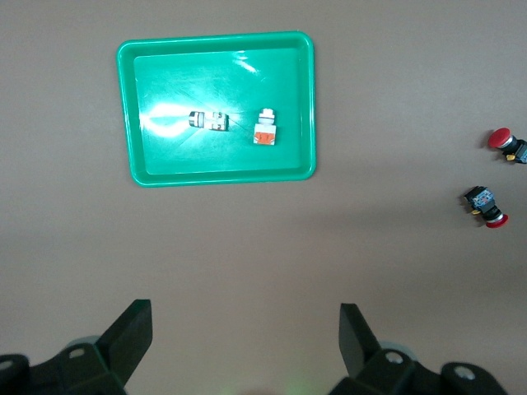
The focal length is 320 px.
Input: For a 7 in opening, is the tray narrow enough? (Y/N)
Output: N
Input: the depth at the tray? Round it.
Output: 23 in
